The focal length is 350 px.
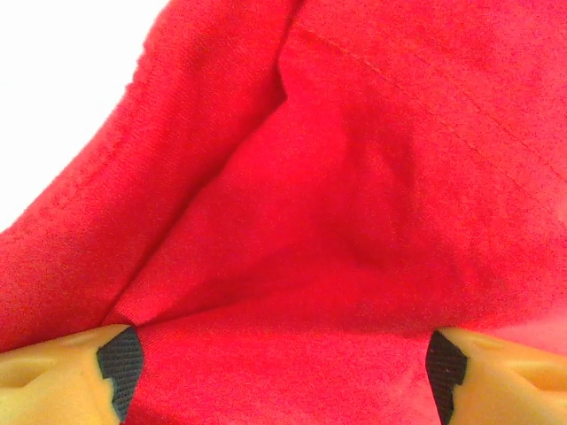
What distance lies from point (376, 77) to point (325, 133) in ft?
0.057

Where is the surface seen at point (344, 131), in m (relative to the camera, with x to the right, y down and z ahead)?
(0.017, -0.021, 0.088)

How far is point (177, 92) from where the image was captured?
7.8cm

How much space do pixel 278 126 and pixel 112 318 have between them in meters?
0.067

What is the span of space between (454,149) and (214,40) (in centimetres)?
6.0

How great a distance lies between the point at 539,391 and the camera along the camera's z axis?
0.061 metres

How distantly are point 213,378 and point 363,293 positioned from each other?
49 mm

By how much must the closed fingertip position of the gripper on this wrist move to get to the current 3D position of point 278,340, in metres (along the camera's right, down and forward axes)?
(-0.001, 0.001, 0.004)

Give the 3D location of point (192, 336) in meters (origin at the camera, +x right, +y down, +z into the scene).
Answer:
(-0.024, 0.033, 0.096)

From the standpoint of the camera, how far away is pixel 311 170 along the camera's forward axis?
0.295 feet

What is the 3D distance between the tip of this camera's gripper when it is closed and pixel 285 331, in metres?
0.004

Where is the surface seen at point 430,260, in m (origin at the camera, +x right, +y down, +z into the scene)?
(0.040, 0.012, 0.091)

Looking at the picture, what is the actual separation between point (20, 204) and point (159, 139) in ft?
0.126

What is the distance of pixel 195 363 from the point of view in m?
0.098

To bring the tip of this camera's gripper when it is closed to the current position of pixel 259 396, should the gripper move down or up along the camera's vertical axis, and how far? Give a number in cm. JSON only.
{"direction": "down", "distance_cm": 1.9}

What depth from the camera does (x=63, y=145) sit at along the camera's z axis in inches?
3.24

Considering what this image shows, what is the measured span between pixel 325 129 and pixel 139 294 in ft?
0.211

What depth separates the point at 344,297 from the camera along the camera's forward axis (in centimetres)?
9.6

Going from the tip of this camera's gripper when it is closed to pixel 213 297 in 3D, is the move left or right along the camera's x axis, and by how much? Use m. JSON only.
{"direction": "left", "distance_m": 0.018}

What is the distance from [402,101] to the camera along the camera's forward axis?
0.080 m

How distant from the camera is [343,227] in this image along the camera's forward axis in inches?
3.67

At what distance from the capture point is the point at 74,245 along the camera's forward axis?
8.3cm
